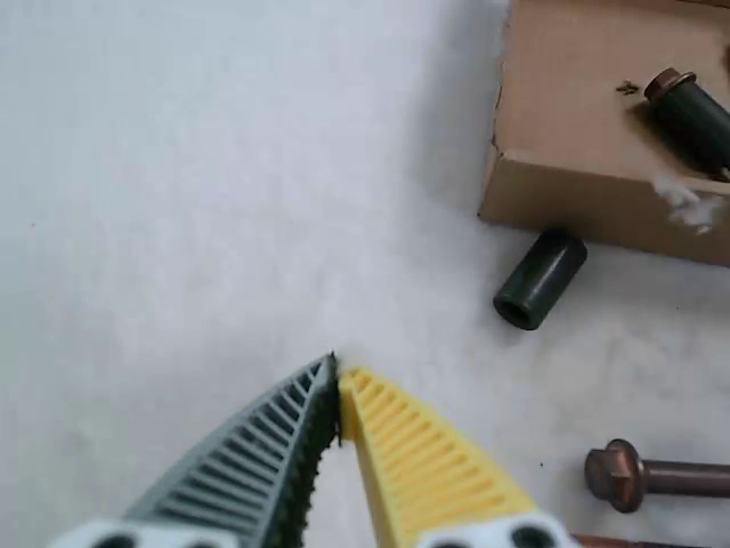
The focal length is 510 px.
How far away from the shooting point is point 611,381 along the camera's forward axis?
183 millimetres

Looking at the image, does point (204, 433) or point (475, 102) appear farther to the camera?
point (475, 102)

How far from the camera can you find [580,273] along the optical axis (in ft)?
0.665

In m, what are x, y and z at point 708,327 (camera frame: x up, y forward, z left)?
(-0.019, 0.192, -0.127)

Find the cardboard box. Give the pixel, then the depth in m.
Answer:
(572, 203), 0.185 m

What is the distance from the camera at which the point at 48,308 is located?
0.198 m

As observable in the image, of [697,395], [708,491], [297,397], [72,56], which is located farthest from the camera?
[72,56]

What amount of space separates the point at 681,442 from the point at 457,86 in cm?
17.9

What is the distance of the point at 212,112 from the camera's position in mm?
245

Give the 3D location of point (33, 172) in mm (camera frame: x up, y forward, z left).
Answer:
(45, 229, 147)

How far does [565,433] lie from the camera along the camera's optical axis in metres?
0.175

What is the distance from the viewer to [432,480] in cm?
8.9

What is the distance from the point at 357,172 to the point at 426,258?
52mm

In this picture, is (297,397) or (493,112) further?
(493,112)

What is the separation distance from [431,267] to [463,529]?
0.135 meters

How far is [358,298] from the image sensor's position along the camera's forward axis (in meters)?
0.199

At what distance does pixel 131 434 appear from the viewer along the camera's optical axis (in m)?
0.176

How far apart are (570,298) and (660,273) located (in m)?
0.038
